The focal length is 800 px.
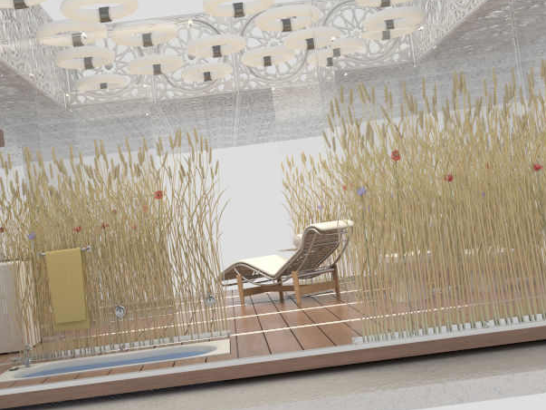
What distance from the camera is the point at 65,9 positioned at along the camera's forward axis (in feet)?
23.6

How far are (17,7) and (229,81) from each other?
198 inches

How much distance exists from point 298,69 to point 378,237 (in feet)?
22.1

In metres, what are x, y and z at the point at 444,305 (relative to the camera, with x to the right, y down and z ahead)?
(1.13, 0.66, 5.35)

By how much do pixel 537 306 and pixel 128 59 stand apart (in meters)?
3.65

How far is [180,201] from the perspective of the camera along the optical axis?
6516 mm

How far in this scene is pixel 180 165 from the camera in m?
6.53

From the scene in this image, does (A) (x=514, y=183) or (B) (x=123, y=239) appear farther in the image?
(B) (x=123, y=239)

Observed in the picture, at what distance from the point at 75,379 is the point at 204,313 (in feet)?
4.83

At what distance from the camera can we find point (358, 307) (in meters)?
5.32

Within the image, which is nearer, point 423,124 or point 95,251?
point 423,124

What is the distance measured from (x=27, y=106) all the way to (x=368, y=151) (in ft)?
9.48

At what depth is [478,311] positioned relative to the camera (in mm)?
5365

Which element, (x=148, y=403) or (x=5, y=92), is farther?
(x=5, y=92)

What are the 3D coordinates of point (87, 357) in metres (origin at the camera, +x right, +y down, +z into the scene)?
(-1.44, 1.19, 6.19)

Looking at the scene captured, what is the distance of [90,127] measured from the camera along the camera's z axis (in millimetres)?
6492

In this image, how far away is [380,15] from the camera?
539 cm

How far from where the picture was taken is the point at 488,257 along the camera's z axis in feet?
17.6

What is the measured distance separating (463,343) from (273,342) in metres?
1.35

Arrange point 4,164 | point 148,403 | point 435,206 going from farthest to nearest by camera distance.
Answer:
point 4,164
point 435,206
point 148,403

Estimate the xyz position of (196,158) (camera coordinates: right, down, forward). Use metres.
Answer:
(-0.62, -0.38, 6.54)

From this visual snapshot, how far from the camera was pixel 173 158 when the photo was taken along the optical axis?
652cm

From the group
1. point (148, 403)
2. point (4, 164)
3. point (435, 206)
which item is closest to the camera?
point (148, 403)
